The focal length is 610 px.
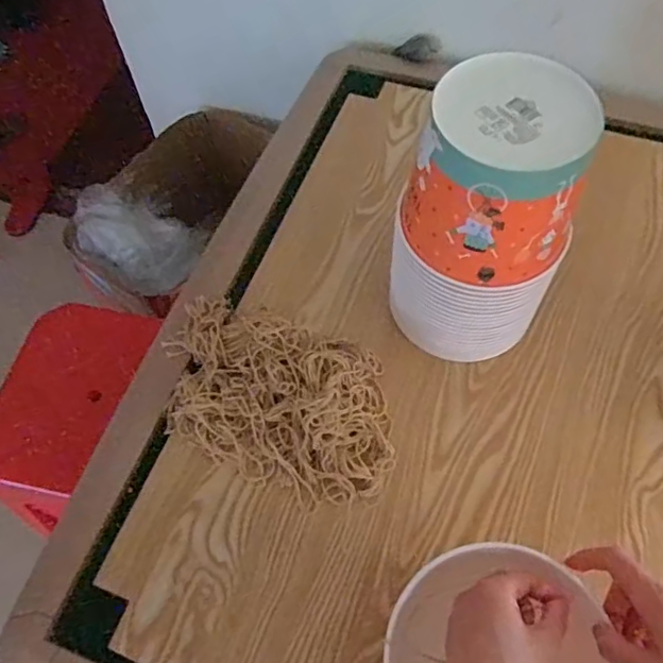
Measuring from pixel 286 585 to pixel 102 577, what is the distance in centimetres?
17.4

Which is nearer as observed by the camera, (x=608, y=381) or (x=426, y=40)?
(x=608, y=381)

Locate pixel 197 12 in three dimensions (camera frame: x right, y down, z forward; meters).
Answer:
(-0.241, -0.572, 1.089)

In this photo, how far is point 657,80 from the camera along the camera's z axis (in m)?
0.78

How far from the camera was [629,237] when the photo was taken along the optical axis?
2.418 ft

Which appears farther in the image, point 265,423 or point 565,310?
point 565,310

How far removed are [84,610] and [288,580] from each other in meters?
0.19

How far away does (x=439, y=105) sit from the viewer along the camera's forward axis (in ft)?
1.53

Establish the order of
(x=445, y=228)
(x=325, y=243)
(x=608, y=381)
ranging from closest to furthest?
(x=445, y=228)
(x=608, y=381)
(x=325, y=243)

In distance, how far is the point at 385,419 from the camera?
2.090 feet

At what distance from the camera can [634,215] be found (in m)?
0.75

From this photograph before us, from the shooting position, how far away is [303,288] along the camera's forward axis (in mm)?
716

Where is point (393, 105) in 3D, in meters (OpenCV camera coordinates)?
(0.088, -0.321, 0.866)

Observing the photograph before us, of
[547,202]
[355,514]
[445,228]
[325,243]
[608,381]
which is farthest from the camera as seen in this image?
[325,243]

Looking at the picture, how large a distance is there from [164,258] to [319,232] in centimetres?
38.1

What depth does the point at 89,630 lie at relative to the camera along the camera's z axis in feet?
1.80

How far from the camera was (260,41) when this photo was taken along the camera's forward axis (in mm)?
1109

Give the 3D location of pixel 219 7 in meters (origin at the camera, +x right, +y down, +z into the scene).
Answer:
(-0.199, -0.574, 1.078)

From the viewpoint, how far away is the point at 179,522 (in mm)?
596

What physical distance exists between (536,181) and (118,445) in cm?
53.3

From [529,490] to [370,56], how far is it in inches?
26.97

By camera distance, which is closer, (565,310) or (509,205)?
(509,205)

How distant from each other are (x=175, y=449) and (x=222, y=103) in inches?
32.36
